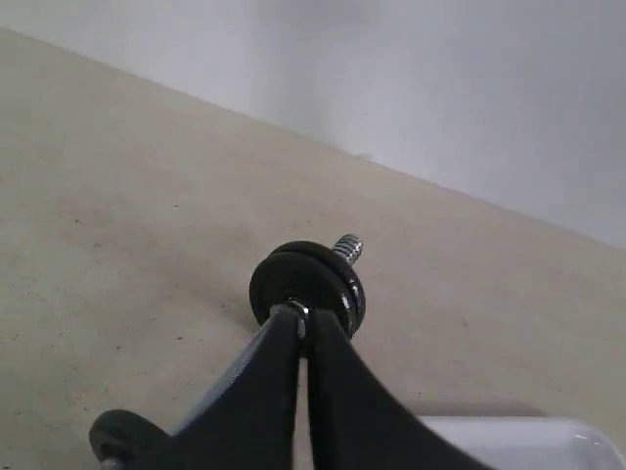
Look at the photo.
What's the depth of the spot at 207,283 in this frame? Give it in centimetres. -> 44.0 cm.
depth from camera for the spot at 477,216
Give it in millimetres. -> 588 mm.
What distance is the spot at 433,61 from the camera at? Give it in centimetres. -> 54.6 cm.
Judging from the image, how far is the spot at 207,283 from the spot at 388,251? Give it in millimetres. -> 193 mm.
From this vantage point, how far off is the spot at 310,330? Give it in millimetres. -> 104 mm.
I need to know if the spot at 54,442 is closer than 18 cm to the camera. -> No.
